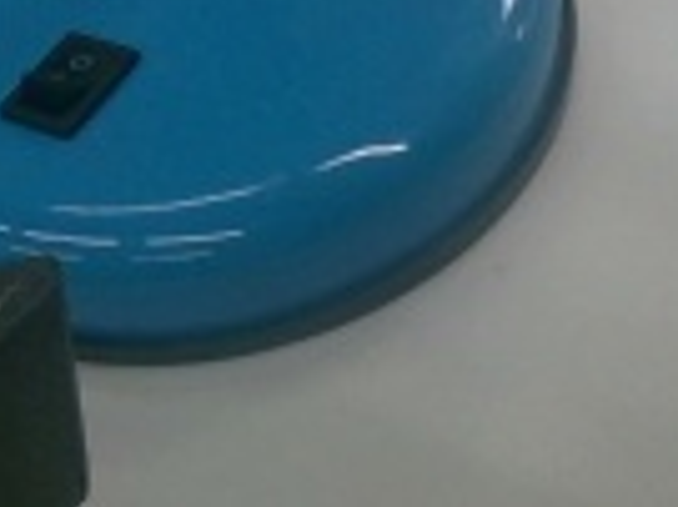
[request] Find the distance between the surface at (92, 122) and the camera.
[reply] approximately 18.6cm
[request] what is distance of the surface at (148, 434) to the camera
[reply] approximately 17.7cm
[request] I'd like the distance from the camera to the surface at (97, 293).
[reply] approximately 17.6cm
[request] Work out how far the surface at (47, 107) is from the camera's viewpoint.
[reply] approximately 18.8cm
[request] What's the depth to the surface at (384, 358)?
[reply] approximately 17.7cm
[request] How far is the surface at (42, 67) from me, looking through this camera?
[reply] approximately 19.3cm
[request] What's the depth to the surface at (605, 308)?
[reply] approximately 17.5cm
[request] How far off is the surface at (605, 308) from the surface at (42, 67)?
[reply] approximately 10.3cm
